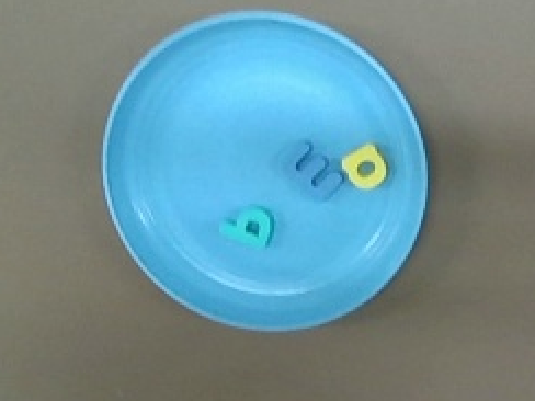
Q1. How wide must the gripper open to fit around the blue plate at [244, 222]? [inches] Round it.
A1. 8

